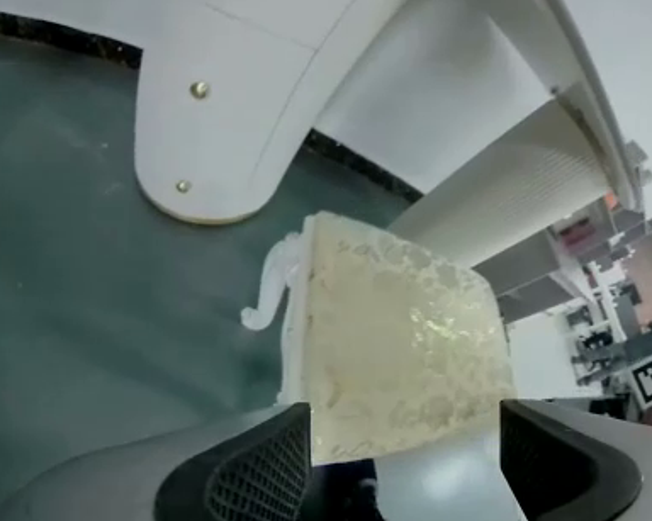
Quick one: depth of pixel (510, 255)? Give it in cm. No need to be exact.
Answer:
105 centimetres.
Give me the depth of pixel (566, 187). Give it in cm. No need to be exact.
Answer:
40 centimetres.
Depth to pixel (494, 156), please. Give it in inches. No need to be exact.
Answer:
20 inches.
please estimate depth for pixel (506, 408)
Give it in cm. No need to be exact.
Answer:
6 centimetres.
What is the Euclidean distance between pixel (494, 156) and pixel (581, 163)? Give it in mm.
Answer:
205 millimetres.
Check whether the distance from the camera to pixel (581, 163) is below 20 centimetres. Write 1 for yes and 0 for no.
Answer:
0
